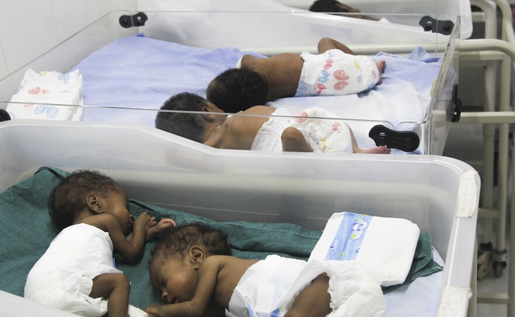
> How far away from the viewer does the sleeping infant at (257,127) sit?
A. 3.50m B. 2.33m C. 1.55m
C
